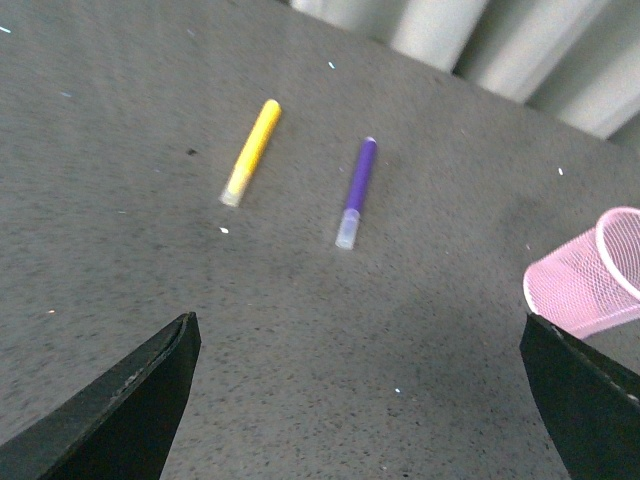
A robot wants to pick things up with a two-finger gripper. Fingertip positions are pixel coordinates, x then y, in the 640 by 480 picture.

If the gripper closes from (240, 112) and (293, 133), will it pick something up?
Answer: Yes

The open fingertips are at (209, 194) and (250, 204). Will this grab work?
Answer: No

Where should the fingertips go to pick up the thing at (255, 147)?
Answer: [[235, 144], [271, 156]]

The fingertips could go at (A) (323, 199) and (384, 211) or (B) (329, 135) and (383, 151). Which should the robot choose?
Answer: A

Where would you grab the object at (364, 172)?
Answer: [[339, 185], [375, 197]]

